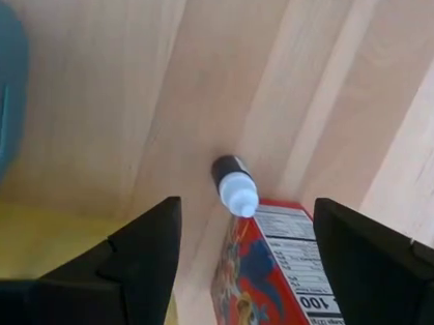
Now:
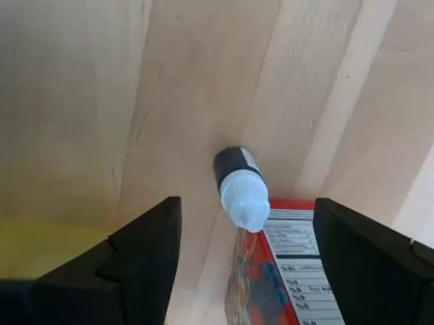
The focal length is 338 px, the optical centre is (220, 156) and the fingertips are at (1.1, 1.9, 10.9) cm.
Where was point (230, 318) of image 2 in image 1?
[217, 297]
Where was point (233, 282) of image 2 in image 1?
[222, 266]
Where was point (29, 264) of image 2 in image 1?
[49, 251]
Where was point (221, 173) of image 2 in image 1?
[219, 174]
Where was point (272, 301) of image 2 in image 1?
[260, 268]
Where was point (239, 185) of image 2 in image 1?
[234, 183]
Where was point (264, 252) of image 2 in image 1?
[255, 232]
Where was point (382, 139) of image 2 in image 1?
[345, 154]
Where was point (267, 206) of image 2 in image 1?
[257, 200]
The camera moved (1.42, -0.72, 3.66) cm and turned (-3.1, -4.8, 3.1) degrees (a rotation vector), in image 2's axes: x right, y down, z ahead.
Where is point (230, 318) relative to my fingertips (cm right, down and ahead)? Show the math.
Match in image 1: (217, 297)
Lens distortion: small
With the camera's turn undone = (217, 297) rotated by (3.1, 4.8, -3.1) degrees = (252, 276)
Shift in y = 276 - 318 = -42 px
Pixels from centre = 276 - 156 = 120 px
Depth = (focal length * move down - pixels from centre * move ahead) / shift = (338 * (-0.72) - 120 * 3.66) / (-42) = (-243.36 - 439.2) / (-42) = -682.56 / (-42) = 16.3 cm
Right of the camera = (x - centre x) * depth / focal length = (230 - 220) * 16.3 / 338 = 0.5 cm
Down from the camera = (y - centre y) * depth / focal length = (318 - 156) * 16.3 / 338 = 7.8 cm
Offset = (right, down, depth) - fingertips = (0.5, 7.8, 16.3) - (1.1, 1.9, 10.9) = (-0.6, 5.9, 5.4) cm
Between the fingers? no
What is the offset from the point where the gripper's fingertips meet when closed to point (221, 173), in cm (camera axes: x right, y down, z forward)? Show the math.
Match in image 1: (219, 174)
Lens distortion: small
With the camera's turn undone = (219, 174) rotated by (3.1, 4.8, -3.1) degrees = (248, 155)
Shift in x = 248 - 221 = 27 px
Pixels from centre = 248 - 220 = 28 px
Depth = (focal length * move right - pixels from centre * move ahead) / shift = (338 * 1.42 - 28 * 3.66) / 27 = (479.96 - 102.48) / 27 = 377.48 / 27 = 14.0 cm
Right of the camera = (x - centre x) * depth / focal length = (221 - 220) * 14.0 / 338 = 0.0 cm
Down from the camera = (y - centre y) * depth / focal length = (173 - 156) * 14.0 / 338 = 0.7 cm
Offset = (right, down, depth) - fingertips = (0.0, 0.7, 14.0) - (1.1, 1.9, 10.9) = (-1.1, -1.2, 3.1) cm
Between the fingers? no
